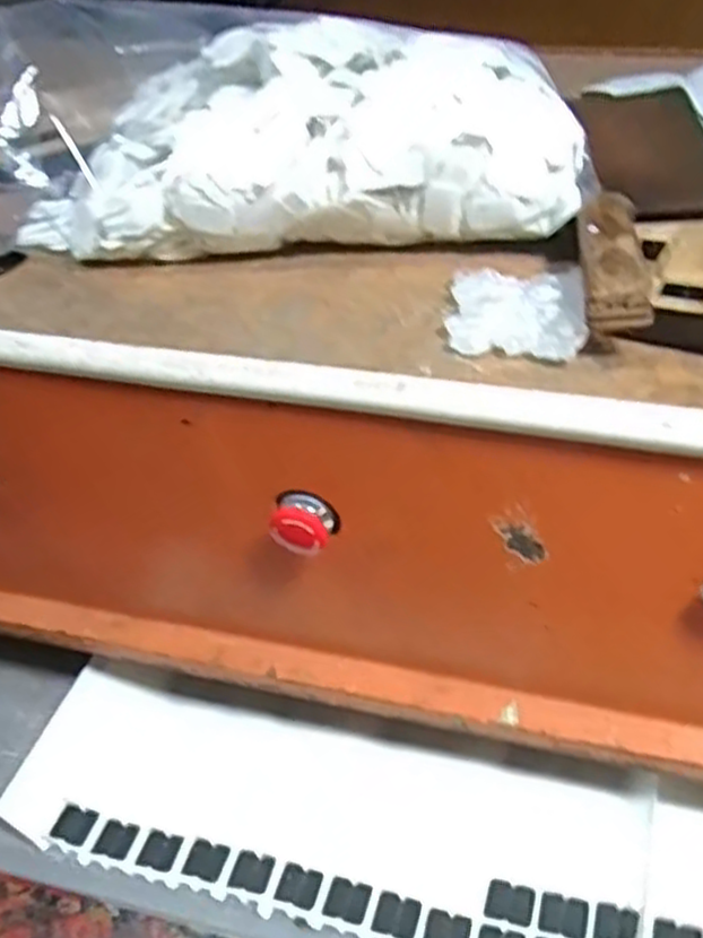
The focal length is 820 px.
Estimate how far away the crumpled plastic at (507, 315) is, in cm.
45.6
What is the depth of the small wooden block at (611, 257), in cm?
44.1
